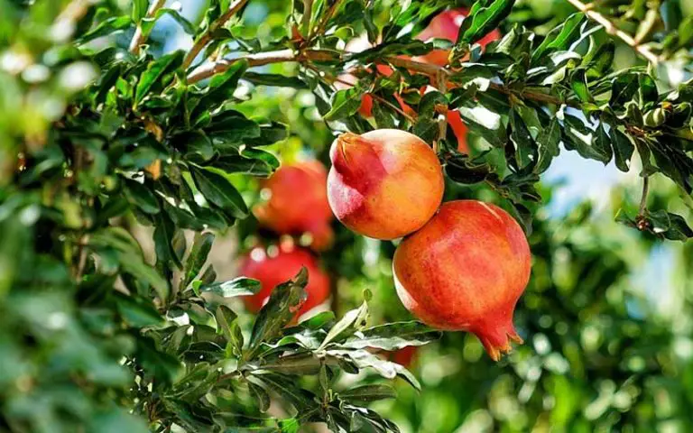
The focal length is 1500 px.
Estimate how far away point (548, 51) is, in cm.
93.4
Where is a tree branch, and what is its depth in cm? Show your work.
Pixel: (258, 61)
Opposite edges: (188, 76), (332, 52)
Size in the image = sqrt((332 - 188)^2 + (76 - 52)^2) = 146 px
Real size: about 9.3 cm
Distance from the camera = focal length * real size / size in the image = 1500 * 9.3 / 146 = 95.5 cm
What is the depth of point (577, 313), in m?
1.463
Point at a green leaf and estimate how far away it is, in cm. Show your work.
Pixel: (392, 336)
Opposite edges: (338, 344), (439, 332)
Size in the image = sqrt((439 - 338)^2 + (344 - 332)^2) = 102 px
Real size: about 6.1 cm
Distance from the camera = focal length * real size / size in the image = 1500 * 6.1 / 102 = 89.7 cm
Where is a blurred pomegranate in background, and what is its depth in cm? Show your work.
Pixel: (282, 274)
Opposite edges: (239, 268), (328, 282)
Size in the image = sqrt((328 - 239)^2 + (282 - 268)^2) = 90 px
Real size: about 8.2 cm
Distance from the camera = focal length * real size / size in the image = 1500 * 8.2 / 90 = 136.7 cm
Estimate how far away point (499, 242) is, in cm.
90.7
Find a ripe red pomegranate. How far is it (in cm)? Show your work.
Pixel: (466, 272)
Opposite edges: (441, 206), (497, 359)
Size in the image = sqrt((497 - 441)^2 + (359 - 206)^2) = 163 px
Real size: about 9.9 cm
Distance from the camera = focal length * real size / size in the image = 1500 * 9.9 / 163 = 91.1 cm
